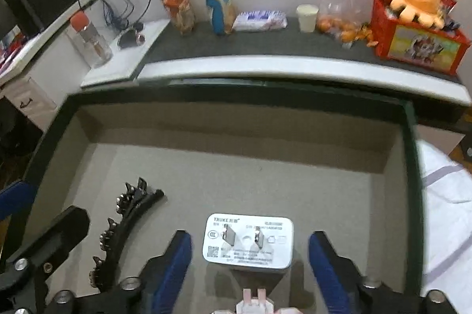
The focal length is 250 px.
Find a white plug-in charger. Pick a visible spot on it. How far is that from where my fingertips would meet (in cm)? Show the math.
Where the fingertips would meet: pixel (250, 242), depth ≈ 12.9 cm
White plug-in charger: pixel (243, 242), depth ≈ 10.5 cm
Forward = object depth − fingertip depth = 10.5 − 12.9 = -2.4 cm
Right of the fingertips ≈ -0.3 cm
Down from the fingertips ≈ -0.7 cm
Distance = √(forward² + right² + down²) = √((-2.4)² + (-0.3)² + (-0.7)²) = 2.5 cm
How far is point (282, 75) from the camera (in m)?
0.663
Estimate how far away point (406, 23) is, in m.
0.506
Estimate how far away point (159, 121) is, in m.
0.187
